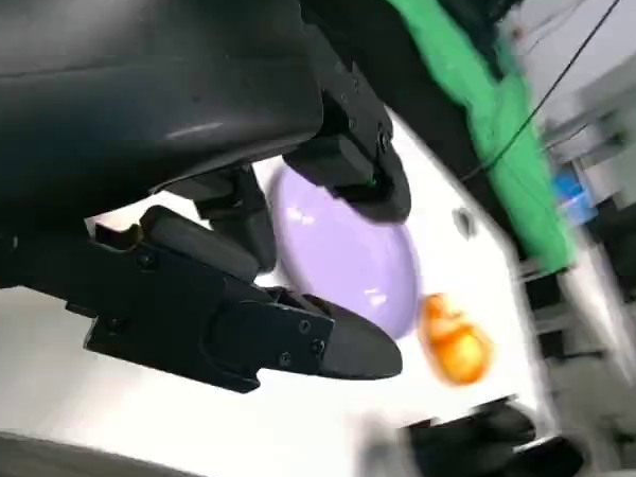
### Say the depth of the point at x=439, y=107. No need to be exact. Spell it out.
Twenty-six inches.

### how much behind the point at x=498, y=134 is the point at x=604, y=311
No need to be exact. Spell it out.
Fifteen inches.

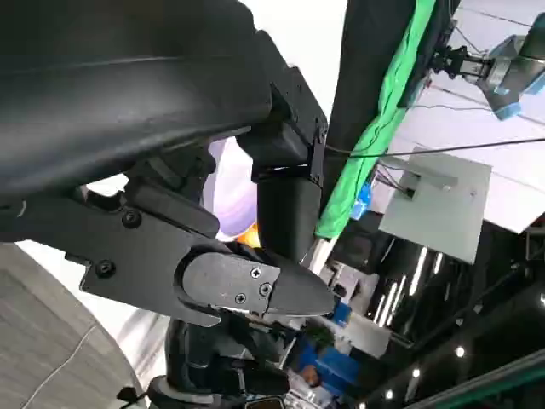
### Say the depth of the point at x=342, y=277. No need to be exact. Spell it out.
Two hundred thirty-five inches.

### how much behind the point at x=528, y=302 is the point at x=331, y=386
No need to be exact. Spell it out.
Eighty-six inches.

